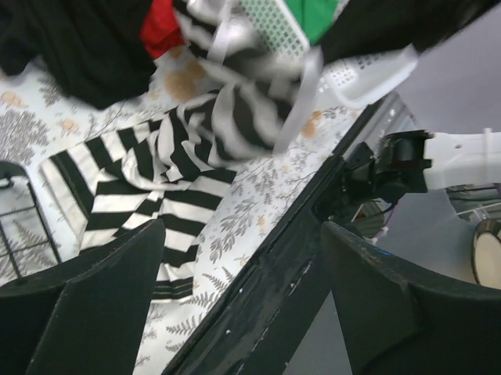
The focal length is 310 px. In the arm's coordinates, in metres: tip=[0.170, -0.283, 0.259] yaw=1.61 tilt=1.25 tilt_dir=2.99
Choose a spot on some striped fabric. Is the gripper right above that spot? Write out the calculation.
Striped fabric: at (166, 168)
Where the gripper would land: (136, 263)
Error right in the picture ≈ 0.011 m
Error up in the picture ≈ 0.103 m
Picture right, in the arm's axes = (cos(yaw), sin(yaw)) = (cos(1.61), sin(1.61)) = (-0.039, 0.999)
Picture up, in the arm's axes = (-sin(yaw), cos(yaw)) = (-0.999, -0.039)
Move = error right × picture right + error up × picture up = 0.011 × (-0.039, 0.999) + 0.103 × (-0.999, -0.039) = (-0.103, 0.007) m
Goal = tip + move = (0.170, -0.283) + (-0.103, 0.007) = (0.067, -0.276) m
Length of the move = √((-0.103)² + 0.007²) = 0.103 m
Lined up (within 0.02 m)? 0.103 ≥ 0.02, so no
